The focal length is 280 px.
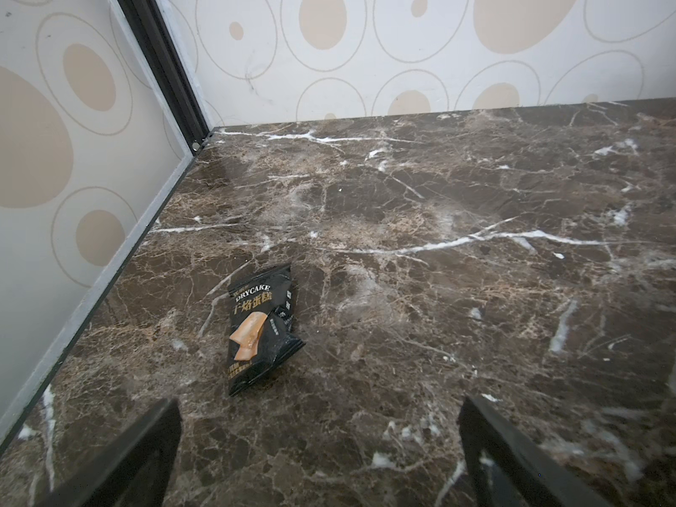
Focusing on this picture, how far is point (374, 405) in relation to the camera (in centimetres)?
16.5

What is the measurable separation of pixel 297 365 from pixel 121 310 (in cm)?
15.5

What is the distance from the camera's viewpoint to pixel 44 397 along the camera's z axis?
17.9 cm

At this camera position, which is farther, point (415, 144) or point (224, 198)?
point (415, 144)

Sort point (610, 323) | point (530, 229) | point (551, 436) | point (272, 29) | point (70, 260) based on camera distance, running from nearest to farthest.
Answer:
1. point (551, 436)
2. point (610, 323)
3. point (530, 229)
4. point (70, 260)
5. point (272, 29)

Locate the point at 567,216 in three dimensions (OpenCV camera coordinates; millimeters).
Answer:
(186, -28, 244)

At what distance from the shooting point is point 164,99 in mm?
385

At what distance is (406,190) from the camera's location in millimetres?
280

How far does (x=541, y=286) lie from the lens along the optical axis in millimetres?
206

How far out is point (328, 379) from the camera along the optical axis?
0.175m

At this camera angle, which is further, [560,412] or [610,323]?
[610,323]

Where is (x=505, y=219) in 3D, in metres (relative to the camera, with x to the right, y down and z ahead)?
(0.139, -0.027, 0.247)

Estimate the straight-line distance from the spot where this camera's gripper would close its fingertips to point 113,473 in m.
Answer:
0.056

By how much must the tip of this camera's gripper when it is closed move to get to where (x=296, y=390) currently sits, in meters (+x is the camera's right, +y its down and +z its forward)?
(-0.020, 0.029, 0.078)

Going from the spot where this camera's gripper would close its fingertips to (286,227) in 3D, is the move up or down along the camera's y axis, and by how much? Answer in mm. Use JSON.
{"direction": "up", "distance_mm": 73}

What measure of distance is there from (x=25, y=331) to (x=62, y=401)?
0.348 feet

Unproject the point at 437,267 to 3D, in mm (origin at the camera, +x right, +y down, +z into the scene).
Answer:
(75, 10, 222)

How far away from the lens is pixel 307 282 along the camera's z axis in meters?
0.222

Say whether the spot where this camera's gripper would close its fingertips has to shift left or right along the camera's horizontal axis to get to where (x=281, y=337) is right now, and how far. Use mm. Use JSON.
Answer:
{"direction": "left", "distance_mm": 28}

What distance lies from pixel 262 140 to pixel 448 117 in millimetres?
234

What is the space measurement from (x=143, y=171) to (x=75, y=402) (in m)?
0.275

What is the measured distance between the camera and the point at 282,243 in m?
0.249

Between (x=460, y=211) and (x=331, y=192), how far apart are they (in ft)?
0.394

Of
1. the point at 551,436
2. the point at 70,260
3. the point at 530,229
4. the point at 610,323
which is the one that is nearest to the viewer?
the point at 551,436

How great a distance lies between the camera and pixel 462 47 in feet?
1.167

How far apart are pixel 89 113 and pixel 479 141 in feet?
1.373

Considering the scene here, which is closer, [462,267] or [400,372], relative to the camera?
[400,372]
